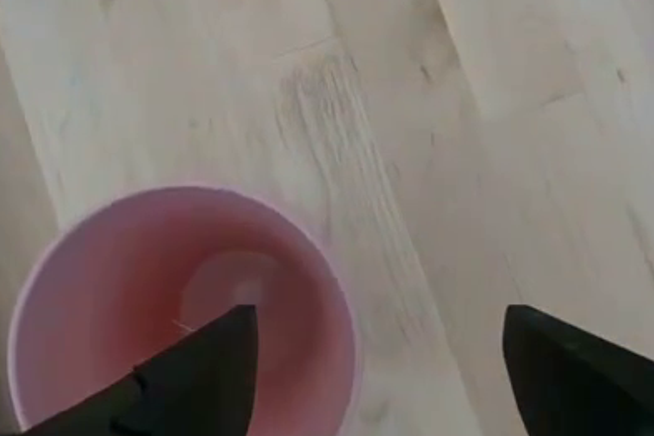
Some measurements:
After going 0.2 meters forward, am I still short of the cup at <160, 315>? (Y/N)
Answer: N
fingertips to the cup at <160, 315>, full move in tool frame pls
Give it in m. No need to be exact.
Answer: left 0.07 meters / down 0.05 meters / forward 0.09 meters
